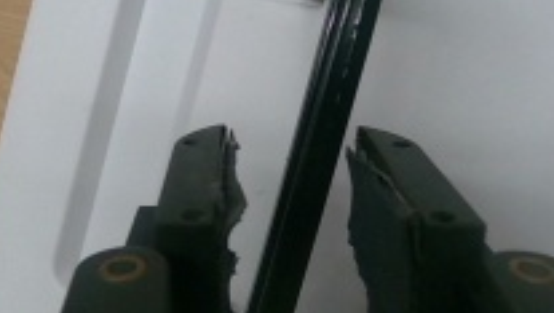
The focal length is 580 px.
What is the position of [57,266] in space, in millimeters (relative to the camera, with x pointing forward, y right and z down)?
(170, -65, 33)

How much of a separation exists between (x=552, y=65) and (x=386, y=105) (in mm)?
36

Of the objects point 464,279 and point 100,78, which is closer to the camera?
point 464,279

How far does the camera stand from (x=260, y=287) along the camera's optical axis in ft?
0.359

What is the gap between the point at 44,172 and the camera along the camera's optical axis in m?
0.170

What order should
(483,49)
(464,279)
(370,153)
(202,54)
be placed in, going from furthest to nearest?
1. (202,54)
2. (483,49)
3. (370,153)
4. (464,279)

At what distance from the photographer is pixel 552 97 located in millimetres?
127

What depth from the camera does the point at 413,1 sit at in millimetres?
136

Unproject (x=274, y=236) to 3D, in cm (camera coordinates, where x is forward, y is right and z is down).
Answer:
(10.9, -0.1, 1.5)

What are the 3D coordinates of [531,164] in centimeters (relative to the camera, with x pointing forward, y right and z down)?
(12.9, 5.4, 0.2)

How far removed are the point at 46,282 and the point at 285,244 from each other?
96mm

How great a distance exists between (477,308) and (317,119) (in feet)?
0.113

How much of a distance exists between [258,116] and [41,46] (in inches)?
2.87

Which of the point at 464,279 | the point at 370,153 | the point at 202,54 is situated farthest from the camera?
the point at 202,54

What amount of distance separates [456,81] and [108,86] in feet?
0.310

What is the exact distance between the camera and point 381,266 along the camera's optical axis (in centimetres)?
8.8

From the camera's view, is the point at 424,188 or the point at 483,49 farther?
the point at 483,49

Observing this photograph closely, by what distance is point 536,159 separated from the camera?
128 millimetres

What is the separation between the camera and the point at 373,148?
0.097m

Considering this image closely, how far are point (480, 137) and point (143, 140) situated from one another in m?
0.089

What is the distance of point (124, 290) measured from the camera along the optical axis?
0.222 feet

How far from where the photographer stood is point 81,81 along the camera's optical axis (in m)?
0.166

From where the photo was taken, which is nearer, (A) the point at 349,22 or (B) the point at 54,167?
(A) the point at 349,22
